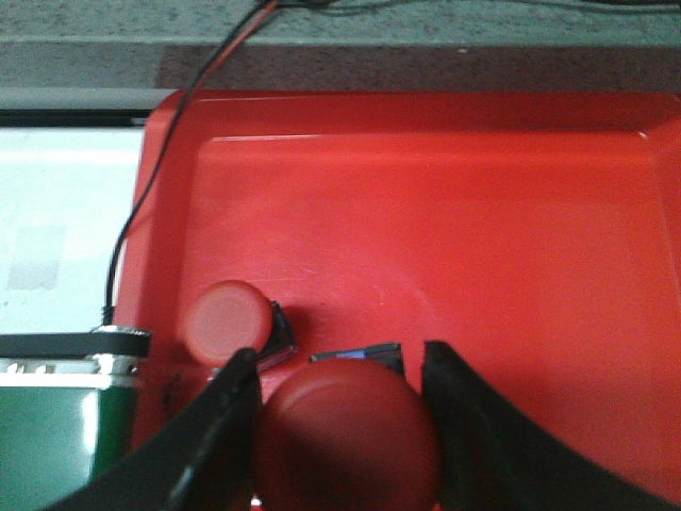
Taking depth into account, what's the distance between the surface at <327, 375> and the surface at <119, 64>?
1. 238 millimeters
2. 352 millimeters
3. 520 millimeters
1
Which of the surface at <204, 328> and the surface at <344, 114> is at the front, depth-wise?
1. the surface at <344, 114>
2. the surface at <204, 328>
2
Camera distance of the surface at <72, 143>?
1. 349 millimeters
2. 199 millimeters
1
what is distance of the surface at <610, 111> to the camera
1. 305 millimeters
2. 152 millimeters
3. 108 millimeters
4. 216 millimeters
1
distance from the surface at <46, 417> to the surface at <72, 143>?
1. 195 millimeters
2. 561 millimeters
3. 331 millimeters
1
